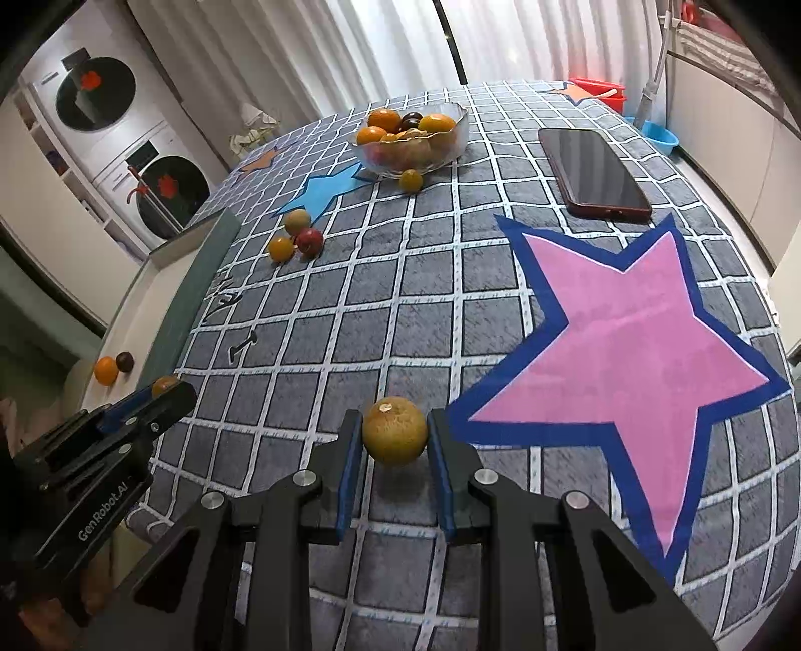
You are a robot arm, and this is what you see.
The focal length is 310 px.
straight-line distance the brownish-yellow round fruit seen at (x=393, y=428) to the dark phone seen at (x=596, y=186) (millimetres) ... 236
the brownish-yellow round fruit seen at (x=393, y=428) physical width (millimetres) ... 24
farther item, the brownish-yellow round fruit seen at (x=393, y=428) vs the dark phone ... dark phone
